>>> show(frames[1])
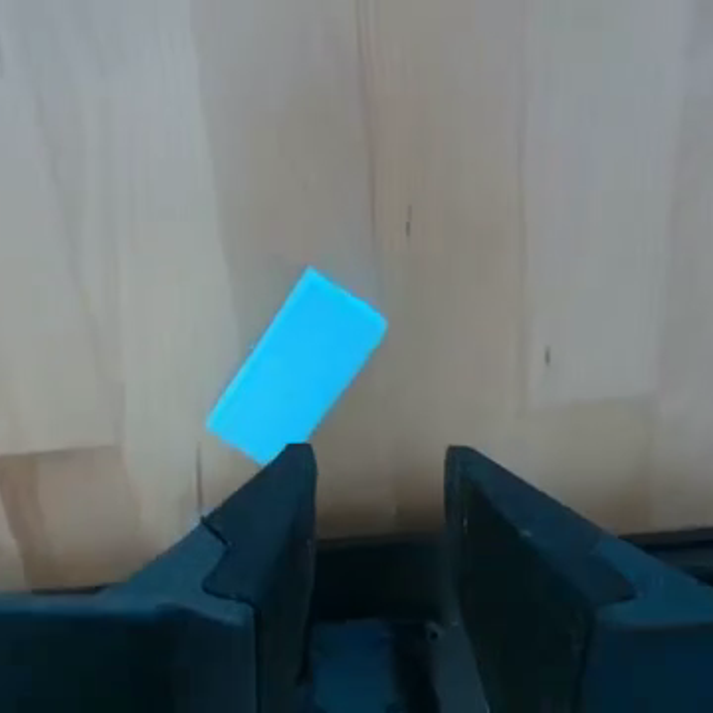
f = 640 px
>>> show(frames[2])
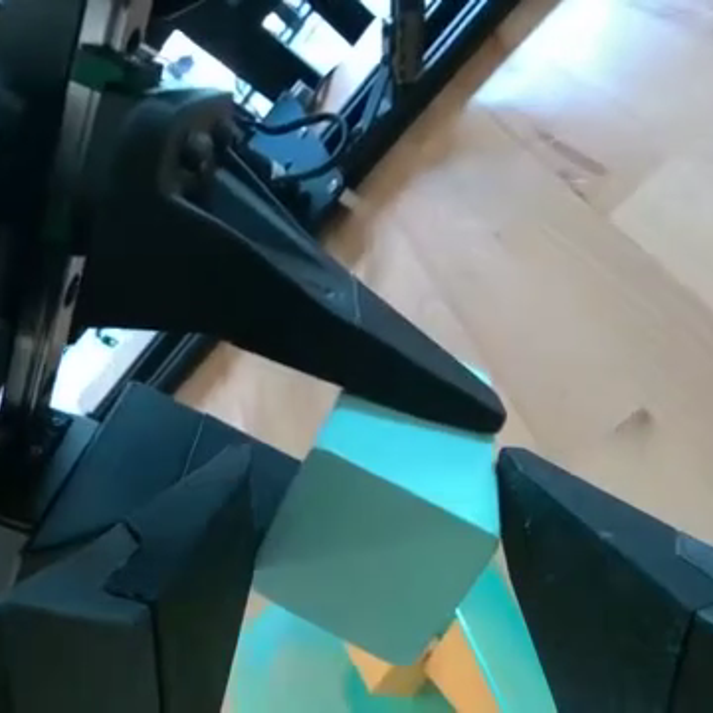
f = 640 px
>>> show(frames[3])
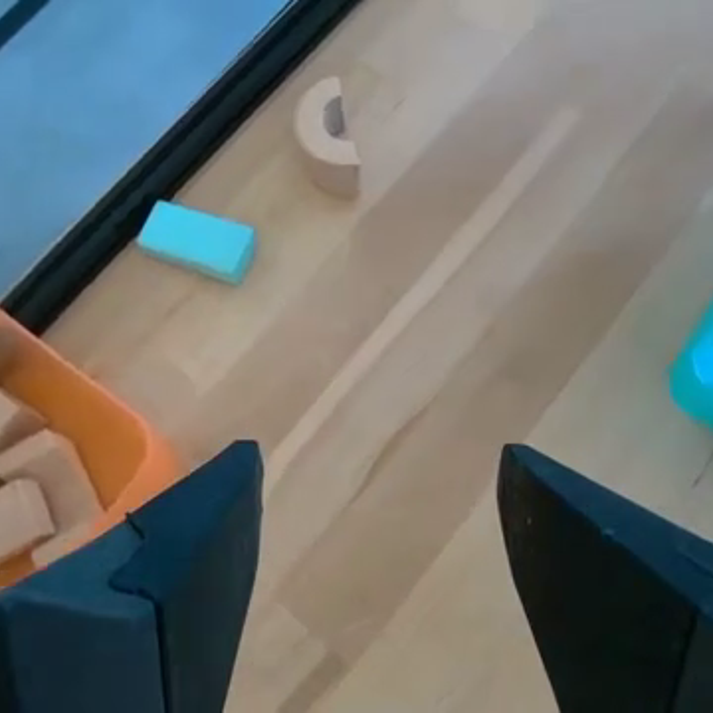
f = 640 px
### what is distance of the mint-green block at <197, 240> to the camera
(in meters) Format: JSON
{"estimate_m": 0.35}

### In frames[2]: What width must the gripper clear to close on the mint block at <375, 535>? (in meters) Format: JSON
{"estimate_m": 0.03}

